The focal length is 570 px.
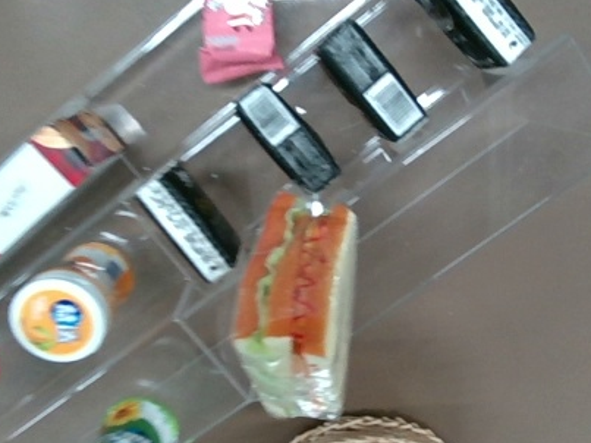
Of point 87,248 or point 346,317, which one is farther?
point 87,248

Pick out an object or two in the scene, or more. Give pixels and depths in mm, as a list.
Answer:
- sandwich (298,302): 266 mm

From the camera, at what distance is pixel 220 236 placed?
1.201 ft

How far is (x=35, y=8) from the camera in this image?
462mm

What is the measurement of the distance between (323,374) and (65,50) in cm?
35.3

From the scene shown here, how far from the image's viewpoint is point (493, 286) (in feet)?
1.685

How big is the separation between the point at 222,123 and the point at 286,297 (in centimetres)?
24.8

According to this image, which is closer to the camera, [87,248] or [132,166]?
[87,248]

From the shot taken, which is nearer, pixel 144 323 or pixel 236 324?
pixel 236 324

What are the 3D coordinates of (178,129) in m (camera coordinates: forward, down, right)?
(0.482, -0.076, -0.098)

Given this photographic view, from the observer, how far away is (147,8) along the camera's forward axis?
0.462m

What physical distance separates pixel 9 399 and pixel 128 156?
24.8 centimetres

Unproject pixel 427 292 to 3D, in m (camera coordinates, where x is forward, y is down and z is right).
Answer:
(0.514, 0.066, 0.122)

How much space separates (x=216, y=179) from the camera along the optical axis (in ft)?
1.611

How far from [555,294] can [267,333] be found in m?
0.367

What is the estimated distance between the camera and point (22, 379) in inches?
19.75

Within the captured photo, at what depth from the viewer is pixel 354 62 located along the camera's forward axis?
1.088ft

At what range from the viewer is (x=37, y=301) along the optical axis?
0.335 meters
